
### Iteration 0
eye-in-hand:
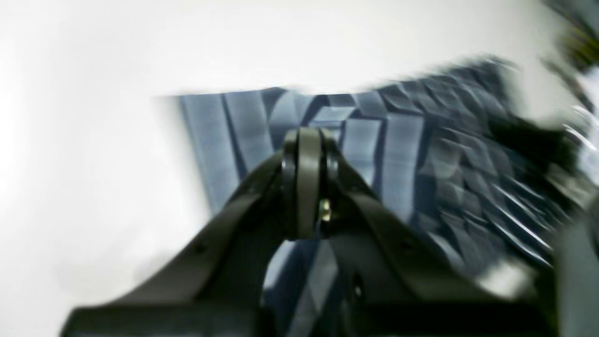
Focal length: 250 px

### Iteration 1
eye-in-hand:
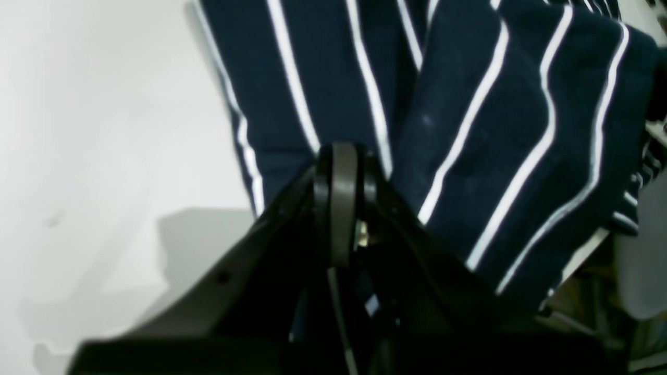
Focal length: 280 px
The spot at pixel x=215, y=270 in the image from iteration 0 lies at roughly 5.6 centimeters from the camera.
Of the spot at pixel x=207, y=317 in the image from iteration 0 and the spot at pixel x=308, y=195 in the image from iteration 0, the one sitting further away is the spot at pixel x=308, y=195 in the image from iteration 0.
